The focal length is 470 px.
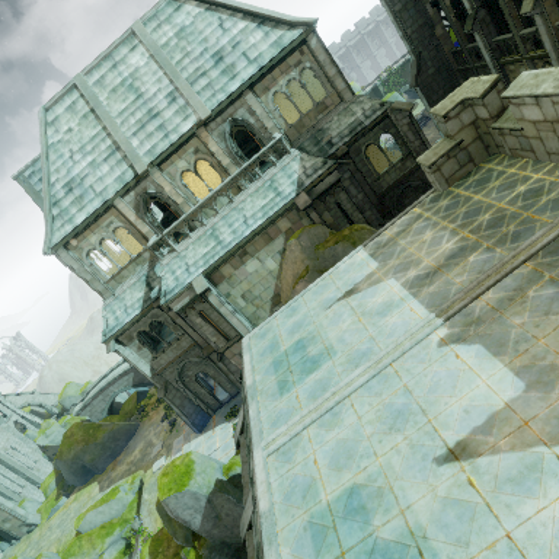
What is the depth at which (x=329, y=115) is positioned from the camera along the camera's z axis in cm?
2670

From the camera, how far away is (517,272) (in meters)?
7.90

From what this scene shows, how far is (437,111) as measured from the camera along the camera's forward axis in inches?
471

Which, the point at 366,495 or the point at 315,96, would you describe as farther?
the point at 315,96

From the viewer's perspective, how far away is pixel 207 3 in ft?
88.7

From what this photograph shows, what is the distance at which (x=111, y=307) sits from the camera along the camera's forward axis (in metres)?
28.3

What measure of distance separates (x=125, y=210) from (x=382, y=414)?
74.8 ft

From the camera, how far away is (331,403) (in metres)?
8.52

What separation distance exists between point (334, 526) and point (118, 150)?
25.3 m

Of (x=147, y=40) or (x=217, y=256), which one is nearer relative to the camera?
(x=217, y=256)

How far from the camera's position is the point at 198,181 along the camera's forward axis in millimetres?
39305

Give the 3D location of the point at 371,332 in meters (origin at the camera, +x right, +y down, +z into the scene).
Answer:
(1.95, 1.13, 9.52)

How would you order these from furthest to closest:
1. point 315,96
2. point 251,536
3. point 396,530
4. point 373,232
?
1. point 315,96
2. point 373,232
3. point 251,536
4. point 396,530

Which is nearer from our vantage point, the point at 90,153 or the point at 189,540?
the point at 189,540

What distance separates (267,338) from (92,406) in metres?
47.3

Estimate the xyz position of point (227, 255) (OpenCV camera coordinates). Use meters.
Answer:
(-2.62, -1.18, 24.95)

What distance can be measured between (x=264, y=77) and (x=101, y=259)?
1500 cm

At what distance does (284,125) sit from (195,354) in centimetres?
1453

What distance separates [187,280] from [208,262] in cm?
151

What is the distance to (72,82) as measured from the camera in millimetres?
28653

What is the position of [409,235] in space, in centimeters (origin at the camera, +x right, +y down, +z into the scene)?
(336, -111, 1178)

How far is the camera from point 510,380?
625 centimetres

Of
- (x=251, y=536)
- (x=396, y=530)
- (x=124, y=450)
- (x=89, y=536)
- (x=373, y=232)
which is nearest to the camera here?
(x=396, y=530)
